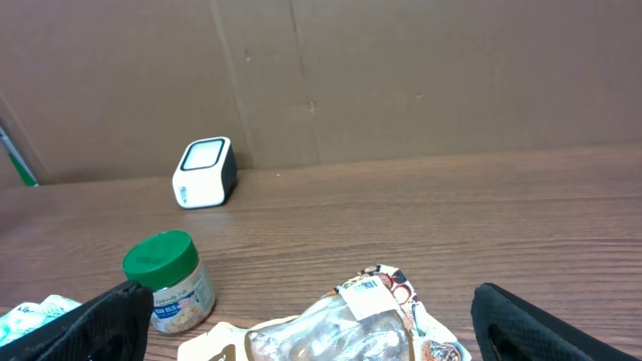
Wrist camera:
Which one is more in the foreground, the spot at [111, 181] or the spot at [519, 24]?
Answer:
The spot at [519, 24].
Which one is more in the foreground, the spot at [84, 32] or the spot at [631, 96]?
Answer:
The spot at [631, 96].
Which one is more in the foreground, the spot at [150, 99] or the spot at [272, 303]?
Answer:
The spot at [272, 303].
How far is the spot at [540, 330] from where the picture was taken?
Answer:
6.6 centimeters.
